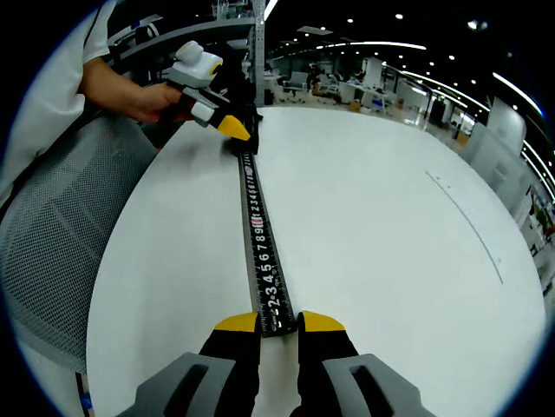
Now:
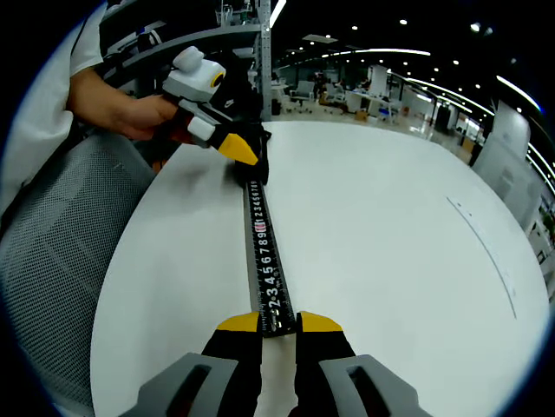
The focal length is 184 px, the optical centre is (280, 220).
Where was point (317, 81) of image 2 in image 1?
[311, 72]
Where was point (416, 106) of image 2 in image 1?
[411, 99]
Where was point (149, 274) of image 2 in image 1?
[155, 227]
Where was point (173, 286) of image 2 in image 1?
[176, 233]
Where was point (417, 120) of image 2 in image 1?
[412, 112]
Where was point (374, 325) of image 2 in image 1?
[352, 261]
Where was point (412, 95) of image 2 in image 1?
[407, 87]
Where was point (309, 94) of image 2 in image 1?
[302, 84]
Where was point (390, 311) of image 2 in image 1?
[367, 251]
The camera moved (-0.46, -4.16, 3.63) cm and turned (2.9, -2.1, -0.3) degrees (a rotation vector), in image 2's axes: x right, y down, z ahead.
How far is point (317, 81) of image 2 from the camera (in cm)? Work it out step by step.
Match in image 1: (311, 72)
Lens distortion: too large to triangulate
Depth ~ 404.4 cm
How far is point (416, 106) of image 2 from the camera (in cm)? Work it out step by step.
Match in image 1: (411, 99)
Lens distortion: too large to triangulate
Depth ~ 339.6 cm
